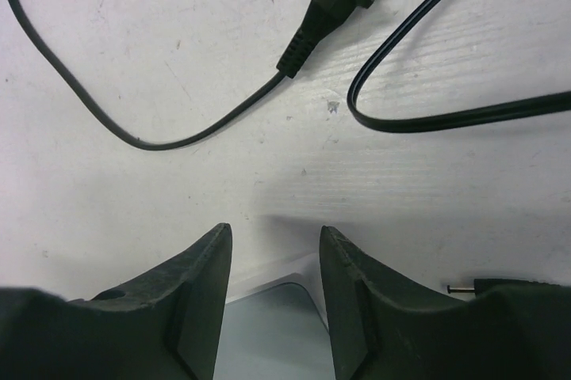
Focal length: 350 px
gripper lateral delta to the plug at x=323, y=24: Right 1.7 centimetres
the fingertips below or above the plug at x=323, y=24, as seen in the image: Below
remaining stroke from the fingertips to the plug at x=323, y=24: 3.7 centimetres
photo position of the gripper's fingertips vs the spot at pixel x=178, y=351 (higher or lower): Higher
